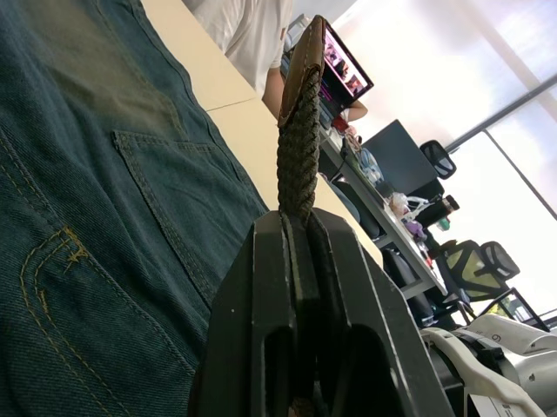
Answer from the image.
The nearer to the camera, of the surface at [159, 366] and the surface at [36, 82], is the surface at [159, 366].
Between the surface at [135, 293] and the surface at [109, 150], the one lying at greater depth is the surface at [109, 150].
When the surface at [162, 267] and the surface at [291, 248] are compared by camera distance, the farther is the surface at [162, 267].
